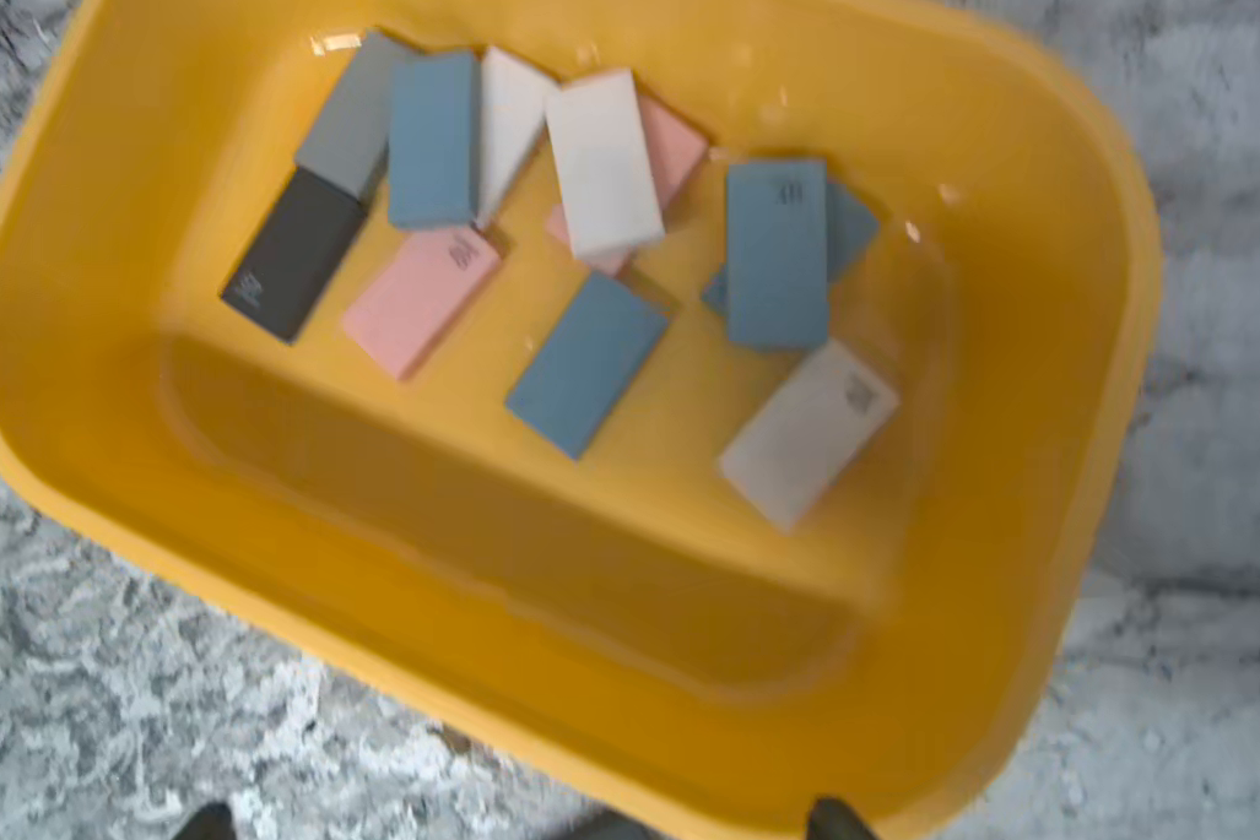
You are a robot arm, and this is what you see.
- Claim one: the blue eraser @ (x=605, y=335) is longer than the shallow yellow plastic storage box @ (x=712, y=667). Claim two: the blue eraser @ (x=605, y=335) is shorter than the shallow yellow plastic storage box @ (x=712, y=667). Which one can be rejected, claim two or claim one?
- Claim one
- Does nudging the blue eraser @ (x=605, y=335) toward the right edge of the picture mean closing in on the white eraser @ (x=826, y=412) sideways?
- Yes
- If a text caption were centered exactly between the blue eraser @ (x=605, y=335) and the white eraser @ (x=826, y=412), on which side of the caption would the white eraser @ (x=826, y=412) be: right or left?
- Right
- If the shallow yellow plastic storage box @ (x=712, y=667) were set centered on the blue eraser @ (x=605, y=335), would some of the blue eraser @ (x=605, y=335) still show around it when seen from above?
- No
